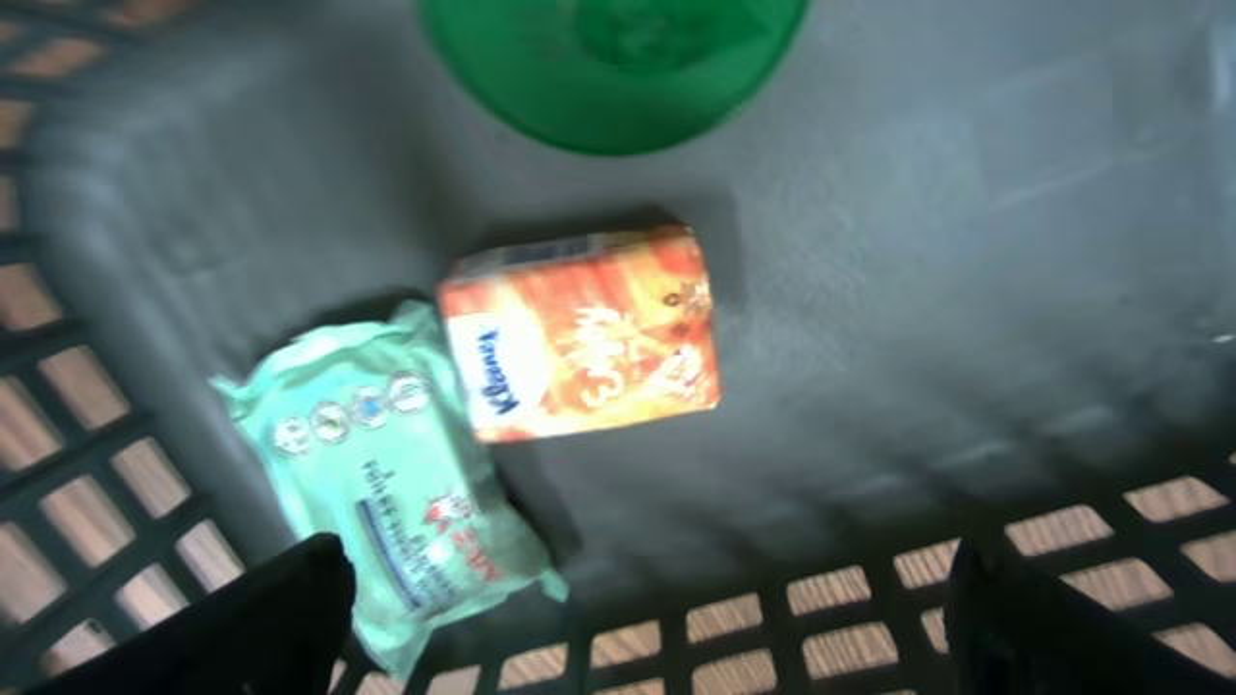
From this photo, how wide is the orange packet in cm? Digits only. 8
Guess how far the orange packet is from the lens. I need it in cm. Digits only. 18
